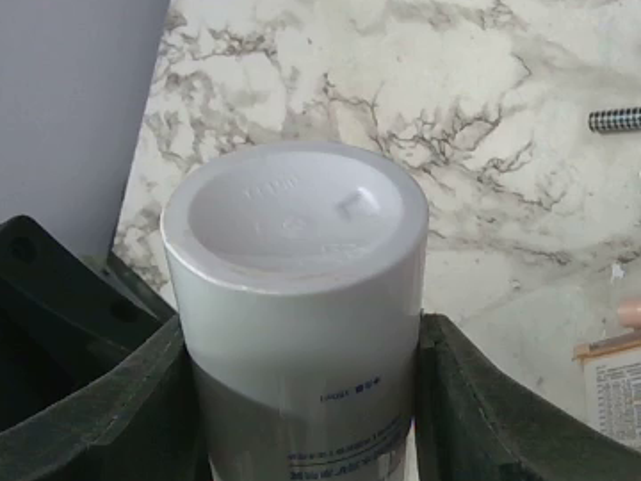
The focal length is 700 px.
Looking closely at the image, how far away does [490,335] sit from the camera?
35.1cm

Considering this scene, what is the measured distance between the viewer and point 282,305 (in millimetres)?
100

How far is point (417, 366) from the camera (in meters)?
0.132

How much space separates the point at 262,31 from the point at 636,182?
31.7cm

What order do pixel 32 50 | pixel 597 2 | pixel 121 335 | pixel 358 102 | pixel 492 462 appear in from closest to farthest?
pixel 492 462 < pixel 121 335 < pixel 597 2 < pixel 358 102 < pixel 32 50

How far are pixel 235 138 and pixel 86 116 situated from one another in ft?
0.736

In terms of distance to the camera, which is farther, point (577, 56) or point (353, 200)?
point (577, 56)

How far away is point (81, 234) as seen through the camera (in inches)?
28.61

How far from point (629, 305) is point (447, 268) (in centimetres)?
10.6

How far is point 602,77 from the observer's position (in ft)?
1.030

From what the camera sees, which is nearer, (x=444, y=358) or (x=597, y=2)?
(x=444, y=358)

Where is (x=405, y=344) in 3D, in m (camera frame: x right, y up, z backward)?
(0.014, -0.018, -0.118)

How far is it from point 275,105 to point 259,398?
0.410 metres

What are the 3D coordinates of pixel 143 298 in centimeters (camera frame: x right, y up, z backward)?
(-16.1, -5.3, -64.1)

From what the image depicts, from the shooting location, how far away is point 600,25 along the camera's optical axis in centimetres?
31.7

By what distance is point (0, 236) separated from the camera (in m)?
0.193

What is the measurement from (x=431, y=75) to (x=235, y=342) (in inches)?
12.42

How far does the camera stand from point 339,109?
451 mm

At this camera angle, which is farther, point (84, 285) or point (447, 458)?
point (84, 285)

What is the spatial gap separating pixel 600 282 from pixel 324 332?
239 mm

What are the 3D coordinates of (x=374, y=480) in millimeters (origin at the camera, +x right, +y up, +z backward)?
(10, -46, -132)

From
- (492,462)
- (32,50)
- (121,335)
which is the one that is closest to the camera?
(492,462)

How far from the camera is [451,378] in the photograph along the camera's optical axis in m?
0.106
